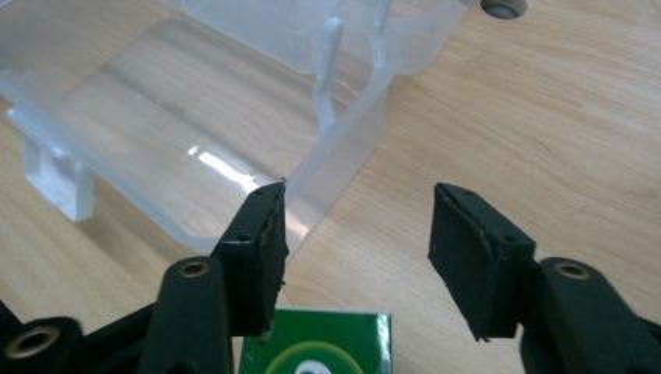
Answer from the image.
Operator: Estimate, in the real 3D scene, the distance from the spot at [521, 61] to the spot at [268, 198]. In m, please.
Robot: I'd say 0.345 metres.
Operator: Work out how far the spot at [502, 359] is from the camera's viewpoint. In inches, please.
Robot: It's 8.8 inches away.
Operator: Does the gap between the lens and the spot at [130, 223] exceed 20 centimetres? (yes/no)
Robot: yes
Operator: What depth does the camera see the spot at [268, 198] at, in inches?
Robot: It's 3.6 inches away.
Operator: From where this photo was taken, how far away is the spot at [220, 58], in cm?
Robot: I'd say 36.5 centimetres.
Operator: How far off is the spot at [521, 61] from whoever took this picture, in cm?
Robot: It's about 33.6 centimetres away.
